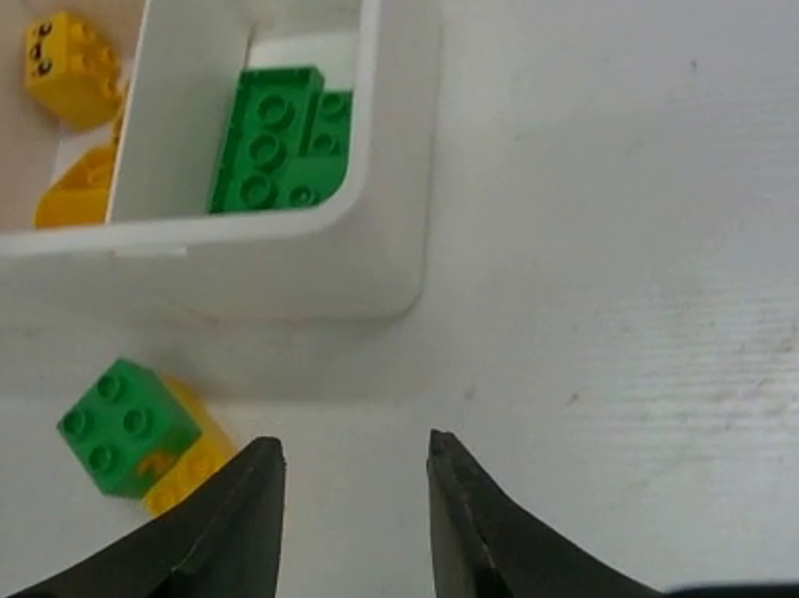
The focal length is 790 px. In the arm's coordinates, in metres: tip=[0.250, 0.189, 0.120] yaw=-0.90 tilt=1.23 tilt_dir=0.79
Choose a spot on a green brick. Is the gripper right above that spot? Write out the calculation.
Green brick: at (128, 425)
Going straight down, the gripper lands at: (479, 516)
Error right in the image ≈ -0.098 m
Error up in the image ≈ 0.028 m
Image right, in the arm's axes = (cos(yaw), sin(yaw)) = (cos(-0.90), sin(-0.90)) = (0.622, -0.783)
Image up, in the arm's axes = (-sin(yaw), cos(yaw)) = (0.783, 0.622)
Move = error right × image right + error up × image up = -0.098 × (0.622, -0.783) + 0.028 × (0.783, 0.622) = (-0.039, 0.094) m
Goal = tip + move = (0.250, 0.189) + (-0.039, 0.094) = (0.211, 0.283) m
Distance to move = √((-0.039)² + 0.094²) = 0.102 m
Lined up (within 0.02 m)? 0.102 ≥ 0.02, so no
